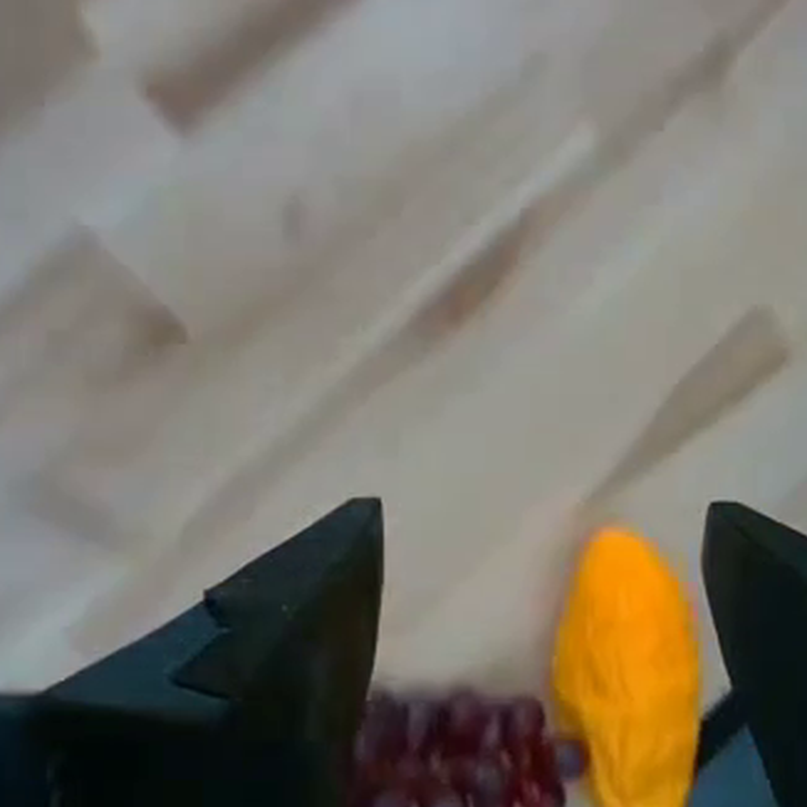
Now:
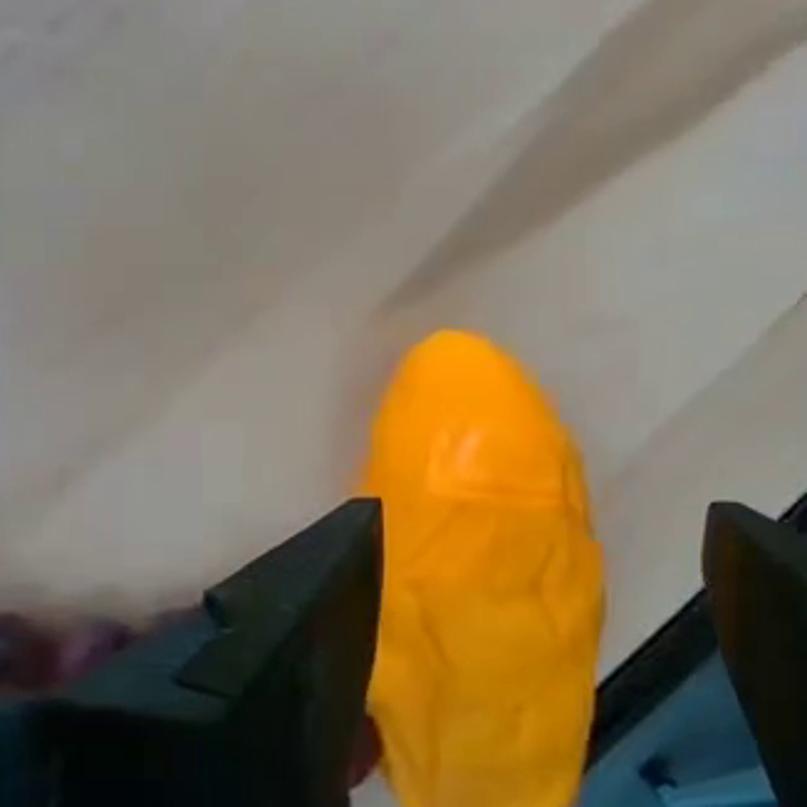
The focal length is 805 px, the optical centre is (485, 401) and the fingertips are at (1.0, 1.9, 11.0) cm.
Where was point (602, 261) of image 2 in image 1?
[689, 481]
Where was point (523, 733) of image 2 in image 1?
[664, 747]
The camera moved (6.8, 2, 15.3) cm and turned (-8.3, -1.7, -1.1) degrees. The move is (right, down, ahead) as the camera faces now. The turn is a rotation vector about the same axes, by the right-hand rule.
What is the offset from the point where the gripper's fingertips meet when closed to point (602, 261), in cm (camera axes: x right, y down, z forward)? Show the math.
Same point in image 1: (689, 481)
Lens distortion: small
Without the rotation = (689, 481) rotated by (8.3, 1.7, 1.1) degrees = (713, 368)
Parallax in x = 713 - 602 = 111 px
Pixels from centre = 713 - 485 = 228 px
Depth = (focal length · move right - pixels from centre · move ahead) / parallax = (805 · 6.8 - 228 · 15.3) / 111 = (5474 - 3488.4) / 111 = 1985.6 / 111 = 17.9 cm
Right of the camera = (x - centre x) · depth / focal length = (602 - 485) · 17.9 / 805 = 2.6 cm
Down from the camera = (y - centre y) · depth / focal length = (261 - 401) · 17.9 / 805 = -3.1 cm
From the fingertips = (right, down, depth) - fingertips = (2.6, -3.1, 17.9) - (1.0, 1.9, 11.0) = (1.6, -5.0, 6.9) cm
Is that point where the fingertips would close? no
